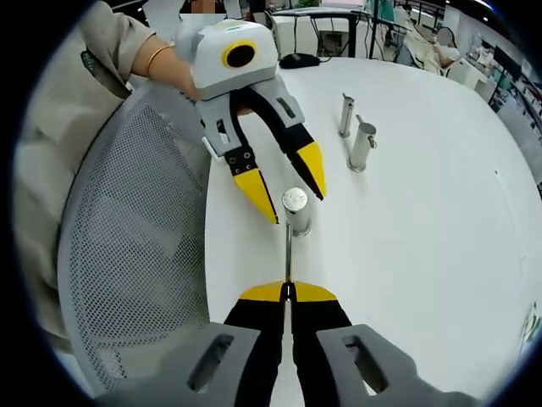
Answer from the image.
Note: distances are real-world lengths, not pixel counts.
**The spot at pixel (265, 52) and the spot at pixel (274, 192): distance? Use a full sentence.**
The distance from the spot at pixel (265, 52) to the spot at pixel (274, 192) is 15.2cm.

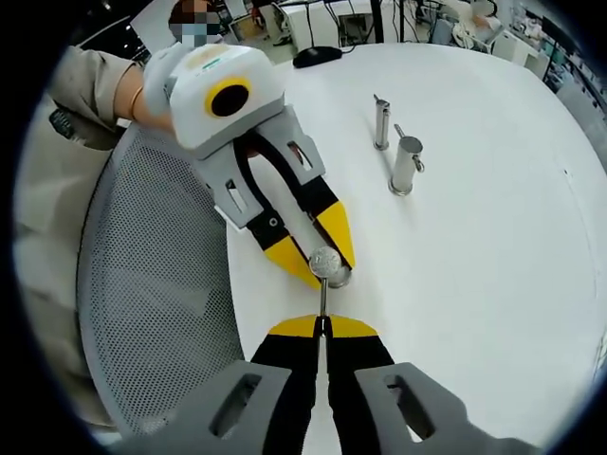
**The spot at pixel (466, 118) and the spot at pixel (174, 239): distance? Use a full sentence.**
The distance from the spot at pixel (466, 118) to the spot at pixel (174, 239) is 42.8cm.

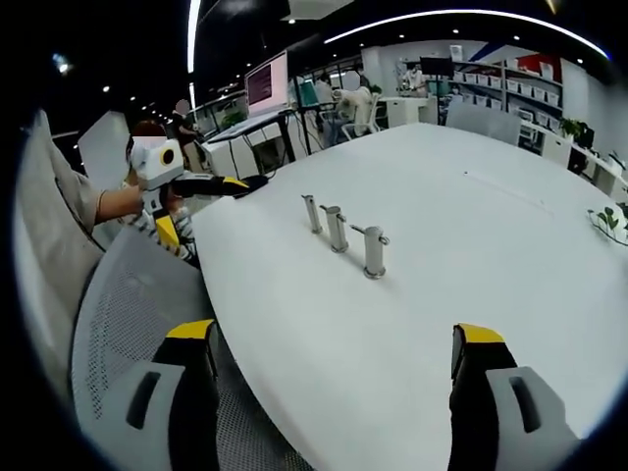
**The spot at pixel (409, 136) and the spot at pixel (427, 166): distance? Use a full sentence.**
The distance from the spot at pixel (409, 136) to the spot at pixel (427, 166) is 34.3cm.

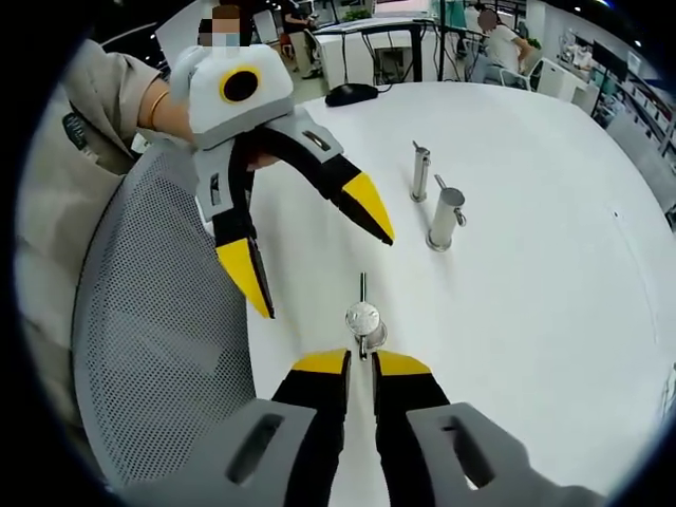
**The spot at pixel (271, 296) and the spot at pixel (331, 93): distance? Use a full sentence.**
The distance from the spot at pixel (271, 296) to the spot at pixel (331, 93) is 40.0cm.

